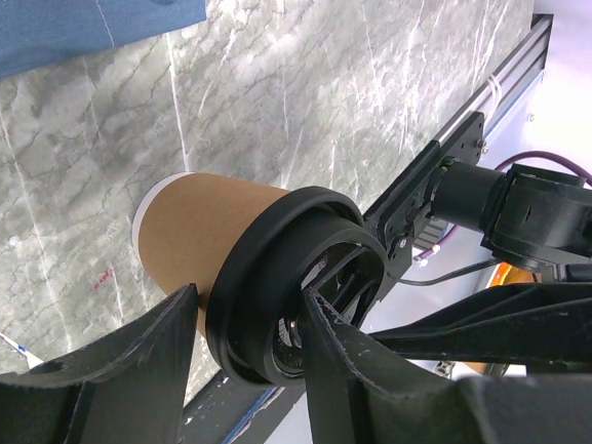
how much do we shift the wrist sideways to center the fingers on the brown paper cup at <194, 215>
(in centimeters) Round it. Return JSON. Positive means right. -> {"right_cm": -2}
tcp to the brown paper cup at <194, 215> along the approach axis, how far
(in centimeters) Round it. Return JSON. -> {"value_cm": 3}
